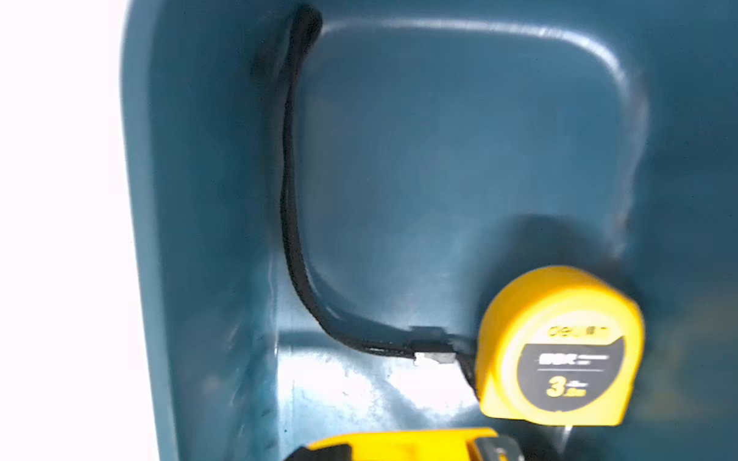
more distant: point (92, 80) or point (364, 418): point (364, 418)
direct distance point (593, 105)–point (92, 80) (centimetres): 17
point (546, 113) depth from viewpoint (centimetres): 15
viewer distance to point (89, 152) (centimetres): 14
point (546, 299) depth from viewpoint (centimetres): 14
point (131, 365) camera range (centimetres): 16
point (131, 365)–point (89, 152) distance (centimetres): 8
sensor-to-point (593, 105) distance (centimetres): 15
